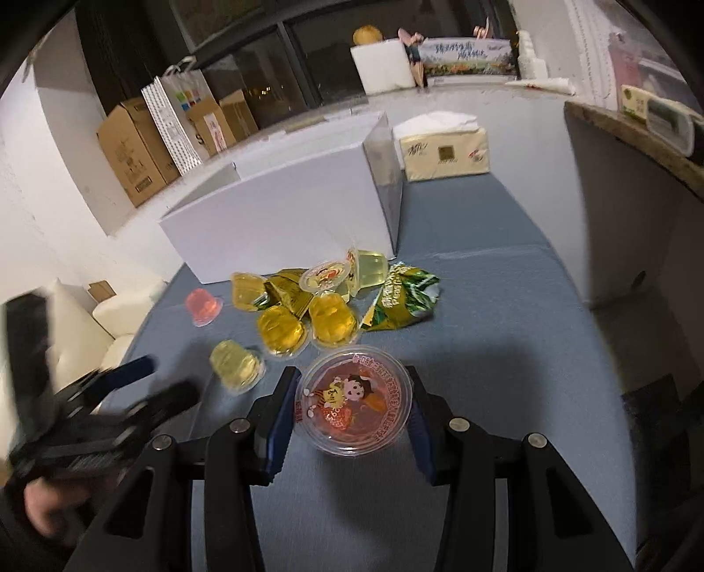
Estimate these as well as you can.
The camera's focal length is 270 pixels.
I'd like the distance from the camera to the spot at pixel (334, 122). No need to be exact.
Answer:
336mm
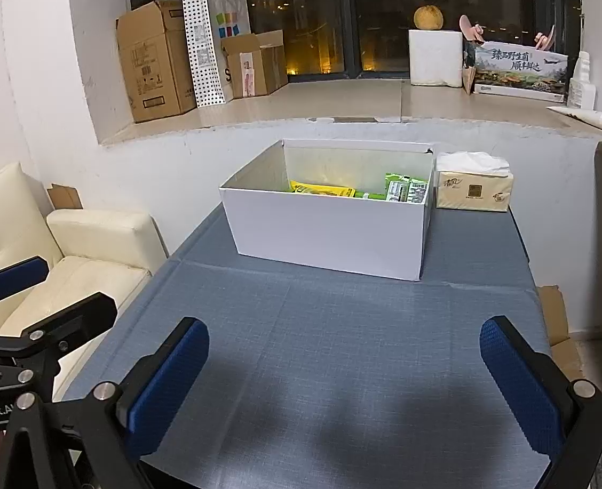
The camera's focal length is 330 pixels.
I'd like the distance from the camera to the spot at pixel (131, 122). No need to be exact.
Answer:
1003mm
